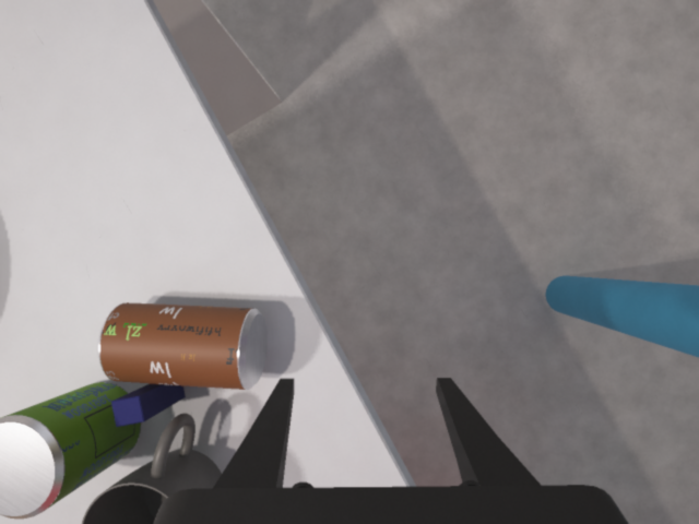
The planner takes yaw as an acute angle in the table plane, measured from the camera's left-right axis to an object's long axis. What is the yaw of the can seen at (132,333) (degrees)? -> 2°
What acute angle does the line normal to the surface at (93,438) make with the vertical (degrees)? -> 90°
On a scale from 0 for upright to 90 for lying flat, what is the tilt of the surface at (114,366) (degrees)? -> 63°
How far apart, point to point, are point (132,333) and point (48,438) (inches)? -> 3.5in
